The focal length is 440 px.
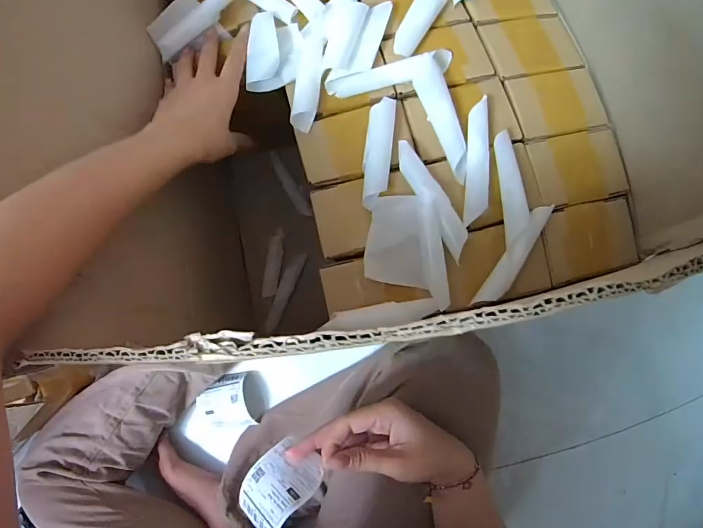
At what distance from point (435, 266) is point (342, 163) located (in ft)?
0.407

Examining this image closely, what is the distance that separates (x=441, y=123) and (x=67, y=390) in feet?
1.809

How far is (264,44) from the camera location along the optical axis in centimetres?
37.4

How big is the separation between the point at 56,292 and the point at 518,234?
325 mm

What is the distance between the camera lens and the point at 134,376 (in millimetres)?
518

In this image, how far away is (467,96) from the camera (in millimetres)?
374

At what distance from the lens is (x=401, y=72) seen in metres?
0.364

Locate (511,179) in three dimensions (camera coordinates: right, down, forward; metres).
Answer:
(0.134, -0.068, 0.338)

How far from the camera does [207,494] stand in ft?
1.728

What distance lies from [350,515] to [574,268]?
342 millimetres

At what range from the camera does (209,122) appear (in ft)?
1.082

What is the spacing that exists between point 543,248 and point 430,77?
0.175m

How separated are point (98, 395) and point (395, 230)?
17.72 inches

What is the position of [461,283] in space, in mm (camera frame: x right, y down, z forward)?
(91, 15, 350)

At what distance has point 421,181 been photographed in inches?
14.00

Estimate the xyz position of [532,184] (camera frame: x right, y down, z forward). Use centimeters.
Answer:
(16.6, -7.0, 36.5)

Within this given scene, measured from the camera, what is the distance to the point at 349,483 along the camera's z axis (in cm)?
43.9

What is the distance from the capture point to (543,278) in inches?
13.97
